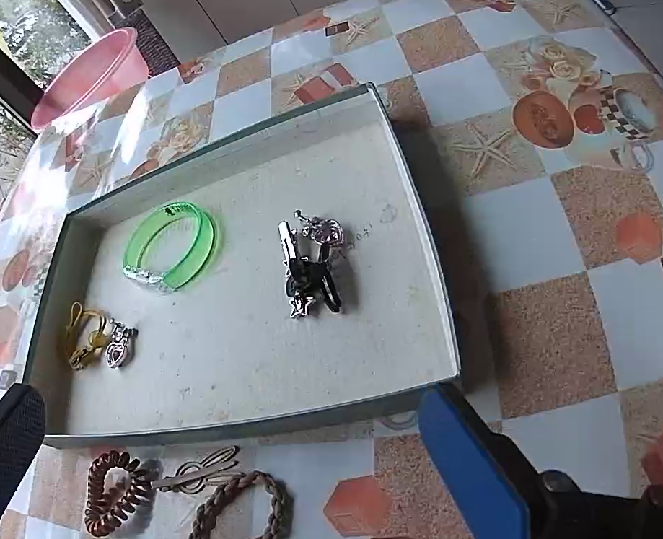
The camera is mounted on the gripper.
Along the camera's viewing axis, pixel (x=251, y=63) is 431 mm out.
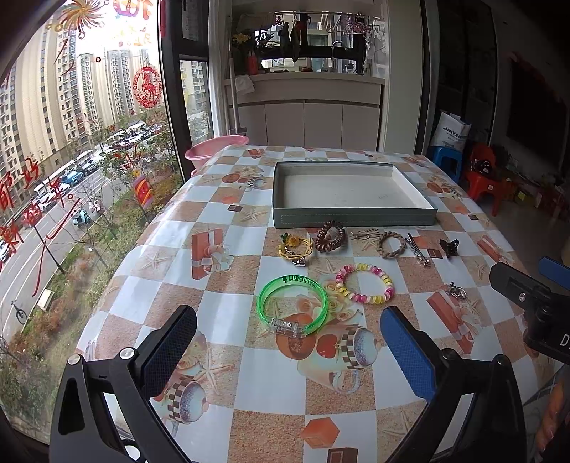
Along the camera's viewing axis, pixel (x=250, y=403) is 158 mm out.
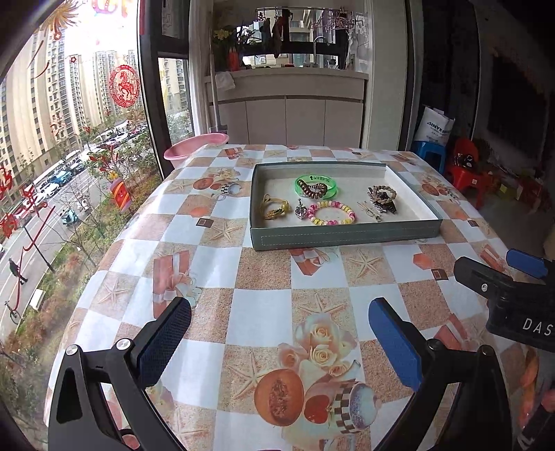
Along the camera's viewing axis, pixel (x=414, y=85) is 990 mm out.
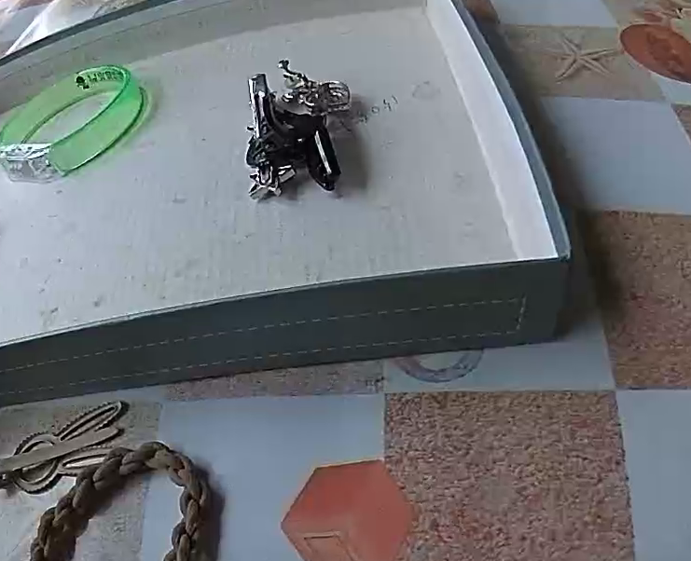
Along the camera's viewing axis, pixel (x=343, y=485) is 137 mm out.
